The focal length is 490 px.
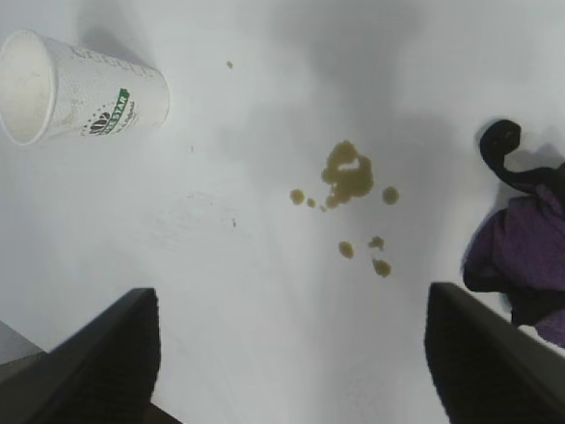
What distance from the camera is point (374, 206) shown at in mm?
325

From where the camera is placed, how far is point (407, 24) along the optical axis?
301 mm

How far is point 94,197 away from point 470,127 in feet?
1.222

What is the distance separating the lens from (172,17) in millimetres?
422

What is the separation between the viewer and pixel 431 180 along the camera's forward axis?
0.987 feet

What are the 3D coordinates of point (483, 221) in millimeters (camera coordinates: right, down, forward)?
(115, 5, 286)

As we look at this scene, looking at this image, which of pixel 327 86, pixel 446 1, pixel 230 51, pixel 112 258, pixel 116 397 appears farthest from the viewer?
pixel 112 258

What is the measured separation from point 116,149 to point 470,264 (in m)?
0.344

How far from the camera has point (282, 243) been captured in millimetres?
372

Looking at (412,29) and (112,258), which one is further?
(112,258)

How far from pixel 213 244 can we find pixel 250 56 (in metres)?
0.155

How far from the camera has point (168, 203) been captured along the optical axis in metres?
0.443

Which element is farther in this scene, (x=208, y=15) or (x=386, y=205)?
(x=208, y=15)

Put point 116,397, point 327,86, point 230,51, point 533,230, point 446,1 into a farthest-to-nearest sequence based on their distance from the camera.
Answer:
point 230,51 → point 327,86 → point 446,1 → point 533,230 → point 116,397

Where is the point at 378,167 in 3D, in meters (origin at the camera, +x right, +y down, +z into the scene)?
(0.063, -0.029, 0.321)

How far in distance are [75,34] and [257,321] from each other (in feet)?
1.138

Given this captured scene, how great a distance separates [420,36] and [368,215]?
116mm

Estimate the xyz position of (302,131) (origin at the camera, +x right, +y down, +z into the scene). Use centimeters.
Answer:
(1.4, -5.8, 35.4)

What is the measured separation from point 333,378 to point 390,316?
6.7 centimetres

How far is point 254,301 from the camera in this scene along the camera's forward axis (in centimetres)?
39.4

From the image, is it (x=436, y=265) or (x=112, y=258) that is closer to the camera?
(x=436, y=265)

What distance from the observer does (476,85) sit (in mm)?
280

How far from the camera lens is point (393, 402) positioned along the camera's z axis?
330 millimetres
